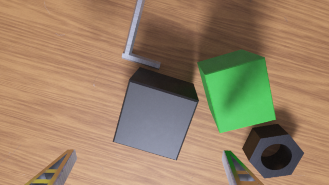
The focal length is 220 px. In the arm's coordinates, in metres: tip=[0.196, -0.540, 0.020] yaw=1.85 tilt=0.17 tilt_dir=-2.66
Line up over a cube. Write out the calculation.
Cube: pixel (156, 113)
Spot straight below the gripper: (153, 132)
Offset right in the image ≈ 0.002 m
Offset up in the image ≈ 0.014 m
Image right, in the arm's axes = (cos(yaw), sin(yaw)) = (cos(1.85), sin(1.85)) = (-0.276, 0.961)
Image up, in the arm's axes = (-sin(yaw), cos(yaw)) = (-0.961, -0.276)
Move = offset right × image right + offset up × image up = 0.002 × (-0.276, 0.961) + 0.014 × (-0.961, -0.276) = (-0.014, -0.002) m
Target = tip + move = (0.196, -0.540) + (-0.014, -0.002) = (0.182, -0.542) m
Distance to move = √((-0.014)² + (-0.002)²) = 0.014 m
Already lined up (within 0.02 m)? 0.014 < 0.02, so yes
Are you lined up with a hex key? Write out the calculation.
Hex key: pixel (132, 38)
Spot straight below the gripper: (153, 132)
Offset right in the image ≈ -0.020 m
Offset up in the image ≈ 0.061 m
Image right, in the arm's axes = (cos(yaw), sin(yaw)) = (cos(1.85), sin(1.85)) = (-0.276, 0.961)
Image up, in the arm's axes = (-sin(yaw), cos(yaw)) = (-0.961, -0.276)
Move = offset right × image right + offset up × image up = -0.020 × (-0.276, 0.961) + 0.061 × (-0.961, -0.276) = (-0.053, -0.036) m
Target = tip + move = (0.196, -0.540) + (-0.053, -0.036) = (0.143, -0.576) m
Distance to move = √((-0.053)² + (-0.036)²) = 0.064 m
Lined up (within 0.02 m)? 0.064 ≥ 0.02, so no
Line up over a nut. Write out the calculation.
Nut: pixel (278, 159)
Spot straight below the gripper: (153, 132)
Offset right in the image ≈ 0.107 m
Offset up in the image ≈ -0.042 m
Image right, in the arm's axes = (cos(yaw), sin(yaw)) = (cos(1.85), sin(1.85)) = (-0.276, 0.961)
Image up, in the arm's axes = (-sin(yaw), cos(yaw)) = (-0.961, -0.276)
Move = offset right × image right + offset up × image up = 0.107 × (-0.276, 0.961) + (-0.042) × (-0.961, -0.276) = (0.011, 0.114) m
Target = tip + move = (0.196, -0.540) + (0.011, 0.114) = (0.207, -0.426) m
Distance to move = √(0.011² + 0.114²) = 0.115 m
Already lined up (within 0.02 m)? 0.115 ≥ 0.02, so no
